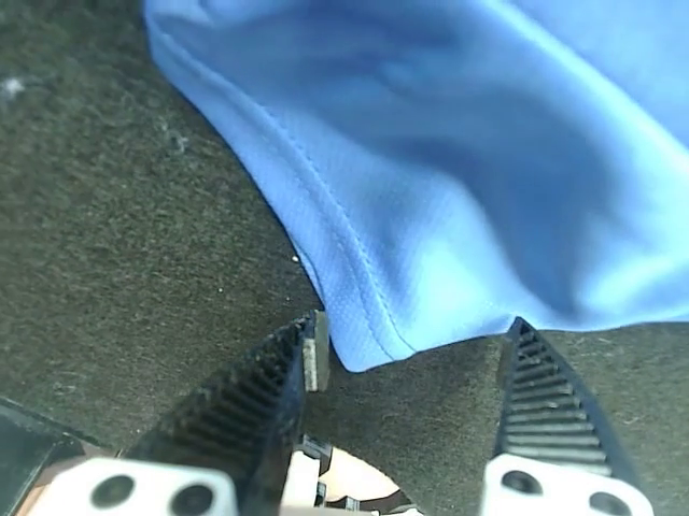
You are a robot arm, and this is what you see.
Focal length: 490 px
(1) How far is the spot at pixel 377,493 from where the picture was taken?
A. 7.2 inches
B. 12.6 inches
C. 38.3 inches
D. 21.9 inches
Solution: A
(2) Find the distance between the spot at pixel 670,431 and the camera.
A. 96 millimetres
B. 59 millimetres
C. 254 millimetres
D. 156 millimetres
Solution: D
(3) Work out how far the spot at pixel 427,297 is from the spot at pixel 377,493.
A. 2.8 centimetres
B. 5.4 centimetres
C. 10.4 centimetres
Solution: C
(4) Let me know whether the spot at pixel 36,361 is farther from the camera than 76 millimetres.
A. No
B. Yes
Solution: B
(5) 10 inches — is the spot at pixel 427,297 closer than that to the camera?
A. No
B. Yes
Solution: B
